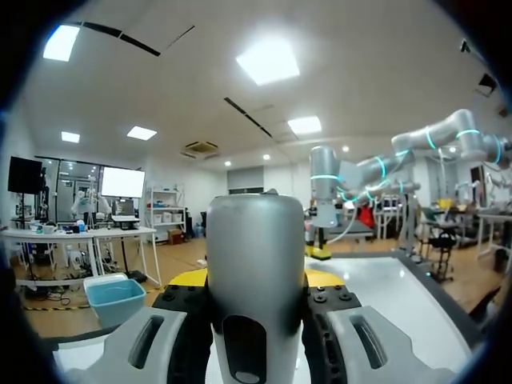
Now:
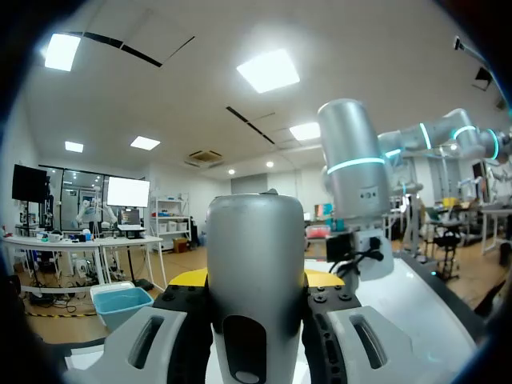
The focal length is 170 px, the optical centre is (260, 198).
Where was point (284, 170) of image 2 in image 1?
[280, 163]
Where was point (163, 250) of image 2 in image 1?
[157, 241]
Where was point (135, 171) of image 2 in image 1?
[131, 161]
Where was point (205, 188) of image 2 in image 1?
[201, 179]
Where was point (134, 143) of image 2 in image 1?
[131, 133]
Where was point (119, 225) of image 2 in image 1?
[113, 216]
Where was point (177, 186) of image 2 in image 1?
[172, 176]
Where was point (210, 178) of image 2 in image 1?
[205, 170]
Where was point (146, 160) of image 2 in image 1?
[142, 150]
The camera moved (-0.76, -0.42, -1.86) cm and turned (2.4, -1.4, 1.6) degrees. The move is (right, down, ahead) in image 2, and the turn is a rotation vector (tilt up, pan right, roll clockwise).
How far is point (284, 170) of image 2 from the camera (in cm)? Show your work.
Match in image 1: (280, 163)
Lens distortion: small
With the camera's turn undone = (280, 163) rotated by (-2.4, 1.4, -1.6) degrees = (283, 170)
Parallax in x = 283 - 284 = -1 px, too small to triangulate
Depth by eye ≈ 569.6 cm
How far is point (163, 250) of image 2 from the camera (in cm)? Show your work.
Match in image 1: (157, 241)
Lens distortion: too large to triangulate
Depth by eye ≈ 395.9 cm
